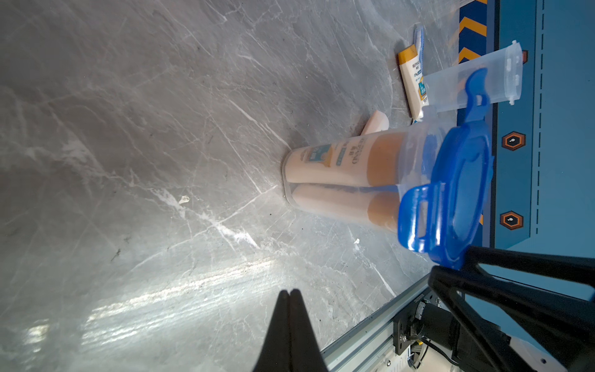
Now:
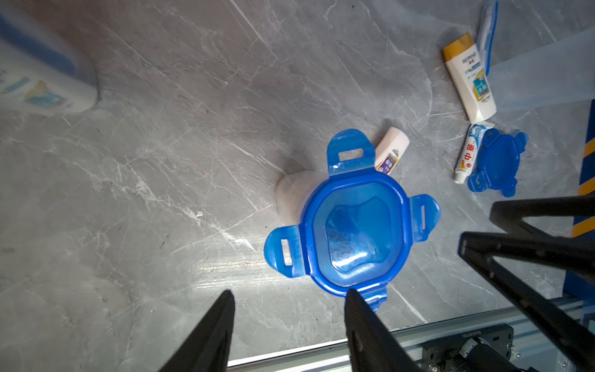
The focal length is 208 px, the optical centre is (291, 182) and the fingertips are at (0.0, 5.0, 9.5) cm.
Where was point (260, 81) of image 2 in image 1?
[264, 32]
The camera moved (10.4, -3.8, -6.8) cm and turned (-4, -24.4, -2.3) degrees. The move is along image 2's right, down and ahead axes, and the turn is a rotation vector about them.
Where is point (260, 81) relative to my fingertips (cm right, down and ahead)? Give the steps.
In image 1: (264, 32)
Lens distortion: small
Without the rotation = (264, 32) rotated by (4, 24.4, 2.3) degrees = (363, 2)
Parallax in x = 363 - 260 = 103 px
Pixels from centre = 363 - 291 = 72 px
Depth = (focal length · move right - pixels from centre · move ahead) / parallax = (208 · 10.4 - 72 · (-6.8)) / 103 = (2163.2 - (-489.6)) / 103 = 2652.8 / 103 = 25.8 cm
Right of the camera ≈ -3.7 cm
Down from the camera ≈ -11.6 cm
From the fingertips = (right, down, depth) - fingertips = (-3.7, -11.6, 25.8) - (0.0, 5.0, 9.5) = (-3.7, -16.6, 16.3) cm
Between the fingers? no
